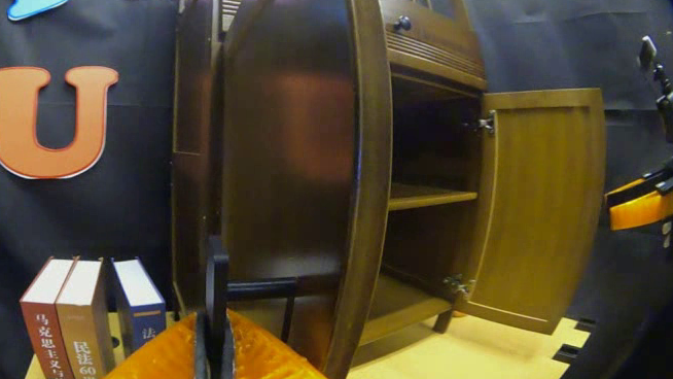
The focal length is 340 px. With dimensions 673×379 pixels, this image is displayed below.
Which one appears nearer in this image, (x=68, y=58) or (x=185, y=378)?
(x=185, y=378)

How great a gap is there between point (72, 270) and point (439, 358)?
67.0 cm

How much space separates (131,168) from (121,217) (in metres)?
0.13

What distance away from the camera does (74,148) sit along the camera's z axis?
1.723ft

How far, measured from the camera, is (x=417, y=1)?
71.2 centimetres

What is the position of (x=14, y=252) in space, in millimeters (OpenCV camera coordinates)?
(-679, 184, 453)

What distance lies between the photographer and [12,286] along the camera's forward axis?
0.45 metres

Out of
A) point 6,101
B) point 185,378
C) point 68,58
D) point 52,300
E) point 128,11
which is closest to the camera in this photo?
point 185,378

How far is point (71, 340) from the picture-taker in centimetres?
22.4

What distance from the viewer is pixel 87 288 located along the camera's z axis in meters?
0.26

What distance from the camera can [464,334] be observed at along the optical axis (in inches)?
26.23

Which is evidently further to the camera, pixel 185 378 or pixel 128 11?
pixel 128 11

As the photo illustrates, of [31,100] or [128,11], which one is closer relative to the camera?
[31,100]

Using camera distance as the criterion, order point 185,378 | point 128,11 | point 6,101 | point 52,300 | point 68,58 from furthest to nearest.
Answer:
1. point 128,11
2. point 68,58
3. point 6,101
4. point 52,300
5. point 185,378

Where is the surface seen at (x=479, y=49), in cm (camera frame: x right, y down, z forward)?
(32.9, -30.7, 59.7)

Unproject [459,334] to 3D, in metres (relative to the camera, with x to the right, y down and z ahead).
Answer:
(0.318, 0.367, 0.668)

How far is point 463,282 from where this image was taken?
0.65 metres

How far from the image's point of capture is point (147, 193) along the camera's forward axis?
0.64 m

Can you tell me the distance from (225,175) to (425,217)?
561mm

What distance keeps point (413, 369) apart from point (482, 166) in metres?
0.45

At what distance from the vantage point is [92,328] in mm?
238

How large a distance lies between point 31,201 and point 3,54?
402 mm

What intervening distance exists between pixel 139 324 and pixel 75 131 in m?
0.53
